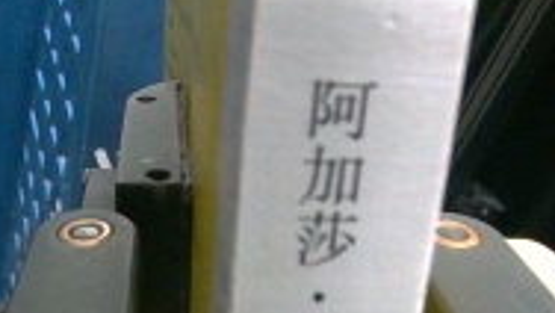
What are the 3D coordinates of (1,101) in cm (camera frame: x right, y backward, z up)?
(-11.9, -26.2, 2.4)

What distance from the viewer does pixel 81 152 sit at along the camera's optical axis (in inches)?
7.02

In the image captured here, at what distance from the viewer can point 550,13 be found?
4.949 feet

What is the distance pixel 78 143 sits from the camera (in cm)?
18.0

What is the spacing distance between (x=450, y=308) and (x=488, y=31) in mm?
1741

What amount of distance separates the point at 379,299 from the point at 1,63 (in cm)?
23.3

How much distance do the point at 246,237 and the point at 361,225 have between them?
1.0 cm

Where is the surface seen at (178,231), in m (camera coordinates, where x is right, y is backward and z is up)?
(-0.014, -0.086, -0.010)

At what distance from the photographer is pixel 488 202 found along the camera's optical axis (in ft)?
5.81

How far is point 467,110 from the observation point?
1.67 metres

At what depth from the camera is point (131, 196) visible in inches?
3.33

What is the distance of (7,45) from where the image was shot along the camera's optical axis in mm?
249

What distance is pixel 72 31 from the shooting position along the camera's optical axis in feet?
0.64

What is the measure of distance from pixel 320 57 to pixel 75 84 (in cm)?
14.6

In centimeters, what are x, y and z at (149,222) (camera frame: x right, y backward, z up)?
(-1.8, -8.6, -0.9)

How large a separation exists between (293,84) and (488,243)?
0.04 metres

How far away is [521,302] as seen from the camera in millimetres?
71
